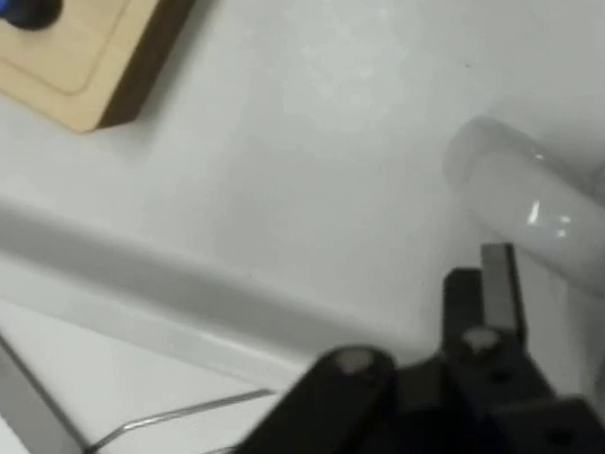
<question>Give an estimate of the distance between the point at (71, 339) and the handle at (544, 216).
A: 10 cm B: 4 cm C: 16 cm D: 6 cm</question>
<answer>C</answer>
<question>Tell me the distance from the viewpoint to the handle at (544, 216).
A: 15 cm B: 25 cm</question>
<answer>A</answer>
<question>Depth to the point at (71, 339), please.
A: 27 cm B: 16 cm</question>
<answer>A</answer>
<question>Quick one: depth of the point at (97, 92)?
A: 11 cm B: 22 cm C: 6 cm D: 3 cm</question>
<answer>B</answer>
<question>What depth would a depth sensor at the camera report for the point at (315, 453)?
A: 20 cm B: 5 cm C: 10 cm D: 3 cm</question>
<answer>C</answer>
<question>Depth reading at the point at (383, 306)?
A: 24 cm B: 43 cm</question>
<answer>A</answer>
